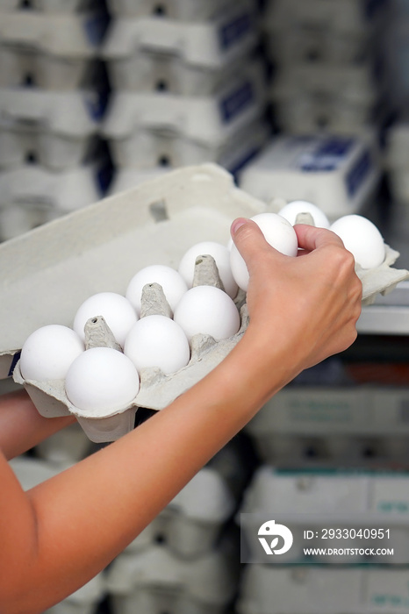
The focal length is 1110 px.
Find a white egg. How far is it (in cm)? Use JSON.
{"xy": [273, 237], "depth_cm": 70.9}
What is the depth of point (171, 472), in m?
0.632
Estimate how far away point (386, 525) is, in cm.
98.7
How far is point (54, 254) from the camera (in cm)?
81.3
